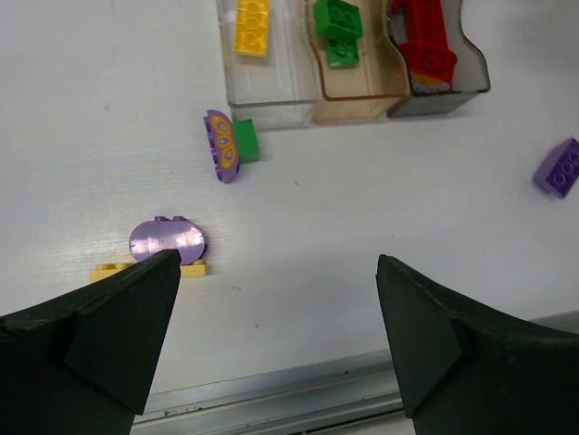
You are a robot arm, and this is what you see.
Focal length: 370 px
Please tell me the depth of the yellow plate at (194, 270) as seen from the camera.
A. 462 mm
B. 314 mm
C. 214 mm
B. 314 mm
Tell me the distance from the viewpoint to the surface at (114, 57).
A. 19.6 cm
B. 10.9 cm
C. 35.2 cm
C. 35.2 cm
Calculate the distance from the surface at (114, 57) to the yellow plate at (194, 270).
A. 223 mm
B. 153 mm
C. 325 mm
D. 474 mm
A. 223 mm
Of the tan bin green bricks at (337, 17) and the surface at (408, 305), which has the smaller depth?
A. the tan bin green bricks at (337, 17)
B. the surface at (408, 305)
B. the surface at (408, 305)
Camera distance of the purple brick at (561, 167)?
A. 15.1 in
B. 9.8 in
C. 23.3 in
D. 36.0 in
A. 15.1 in
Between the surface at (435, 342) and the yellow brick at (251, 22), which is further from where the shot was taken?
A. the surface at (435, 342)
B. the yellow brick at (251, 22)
B. the yellow brick at (251, 22)
